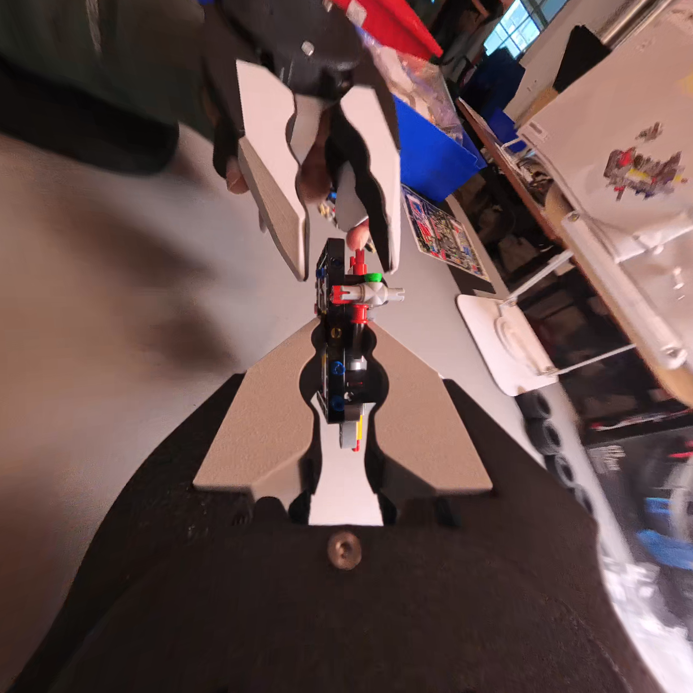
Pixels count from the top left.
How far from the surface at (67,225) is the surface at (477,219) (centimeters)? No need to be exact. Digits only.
226
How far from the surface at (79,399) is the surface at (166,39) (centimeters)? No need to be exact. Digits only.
23
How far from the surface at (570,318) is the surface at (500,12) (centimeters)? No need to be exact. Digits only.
255
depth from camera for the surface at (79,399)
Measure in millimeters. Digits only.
152
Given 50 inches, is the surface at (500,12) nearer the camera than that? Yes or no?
no
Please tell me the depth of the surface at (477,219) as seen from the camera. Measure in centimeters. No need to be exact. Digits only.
200
